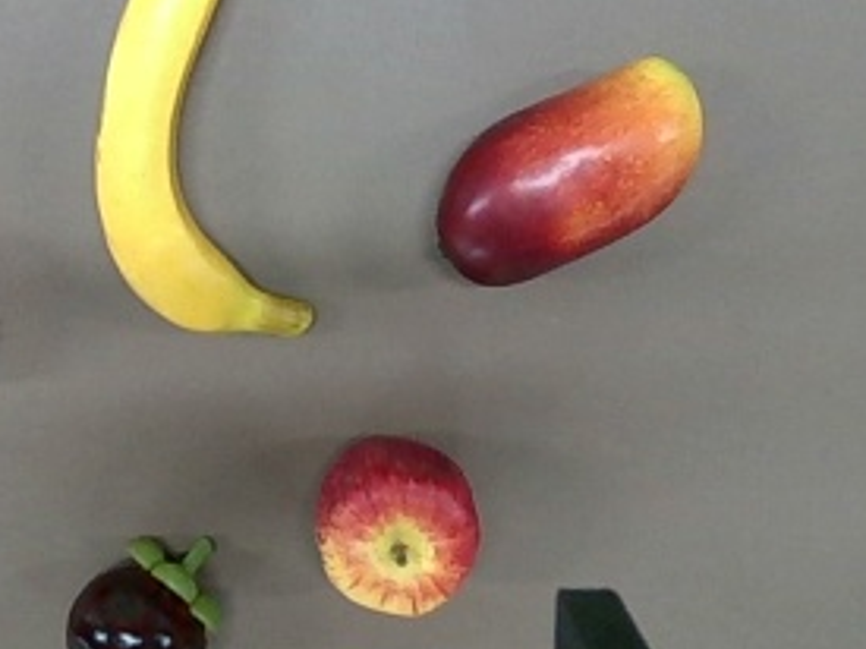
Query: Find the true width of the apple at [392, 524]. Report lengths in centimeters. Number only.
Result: 6.6
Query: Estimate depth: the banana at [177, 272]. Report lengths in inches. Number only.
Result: 20.2
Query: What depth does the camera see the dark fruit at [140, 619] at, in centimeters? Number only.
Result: 51.6
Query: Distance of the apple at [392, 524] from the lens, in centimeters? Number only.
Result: 49.9
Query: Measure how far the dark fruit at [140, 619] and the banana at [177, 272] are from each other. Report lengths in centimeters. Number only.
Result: 14.8
